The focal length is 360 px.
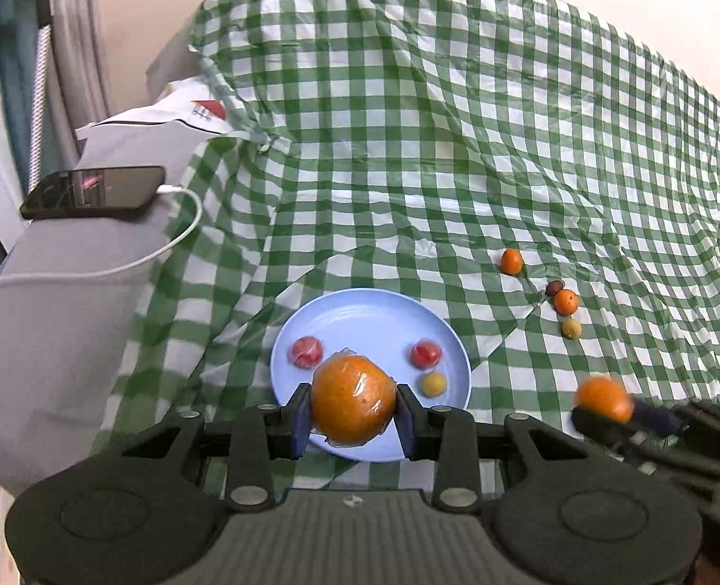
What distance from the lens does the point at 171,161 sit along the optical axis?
0.351 meters

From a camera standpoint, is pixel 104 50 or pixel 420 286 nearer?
pixel 420 286

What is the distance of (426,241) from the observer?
518 millimetres

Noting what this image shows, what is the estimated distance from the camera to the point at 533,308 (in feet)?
1.462

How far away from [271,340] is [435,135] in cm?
46.2

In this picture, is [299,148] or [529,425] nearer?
[529,425]

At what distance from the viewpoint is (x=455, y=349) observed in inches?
14.52

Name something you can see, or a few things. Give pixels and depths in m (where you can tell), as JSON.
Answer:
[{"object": "small yellow fruit", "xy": [433, 384], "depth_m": 0.341}, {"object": "black phone", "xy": [94, 191], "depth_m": 0.264}, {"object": "light blue plate", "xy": [361, 316], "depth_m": 0.403}, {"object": "dark fruit", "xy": [552, 287], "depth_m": 0.465}, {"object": "white cable", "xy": [147, 258]}, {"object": "green-and-white checked cloth", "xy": [462, 154], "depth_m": 0.589}]

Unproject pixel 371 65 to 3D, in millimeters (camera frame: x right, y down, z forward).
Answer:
(22, -408, 544)

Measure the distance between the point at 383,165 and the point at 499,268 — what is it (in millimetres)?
279

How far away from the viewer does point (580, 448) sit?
2.75 inches

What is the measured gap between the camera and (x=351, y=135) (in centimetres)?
60.1

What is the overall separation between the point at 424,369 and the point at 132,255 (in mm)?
306

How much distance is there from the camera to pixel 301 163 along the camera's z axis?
612mm

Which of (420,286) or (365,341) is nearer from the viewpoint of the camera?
(365,341)

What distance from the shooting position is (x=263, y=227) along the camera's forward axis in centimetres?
47.5

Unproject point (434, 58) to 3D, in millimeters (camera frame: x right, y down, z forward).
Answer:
(135, -428, 535)

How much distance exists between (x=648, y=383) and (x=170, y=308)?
1.957 ft
